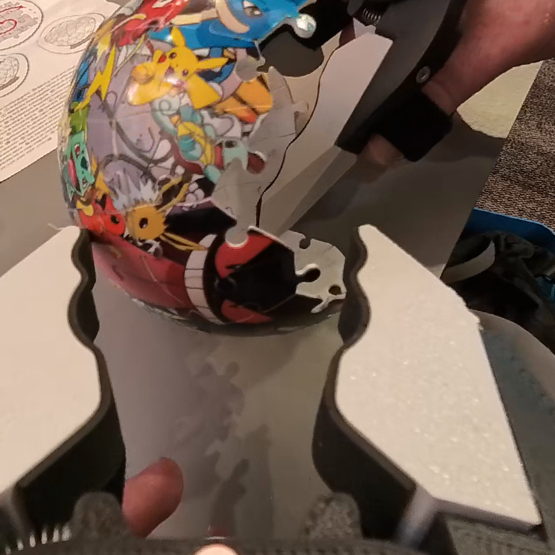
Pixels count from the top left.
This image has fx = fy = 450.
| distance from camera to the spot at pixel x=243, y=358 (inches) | 7.9 |
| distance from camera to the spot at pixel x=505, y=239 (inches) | 29.1 |
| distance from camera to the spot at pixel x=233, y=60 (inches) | 4.3 |
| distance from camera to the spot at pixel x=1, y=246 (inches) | 8.6 |
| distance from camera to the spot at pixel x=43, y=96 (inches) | 10.7 |
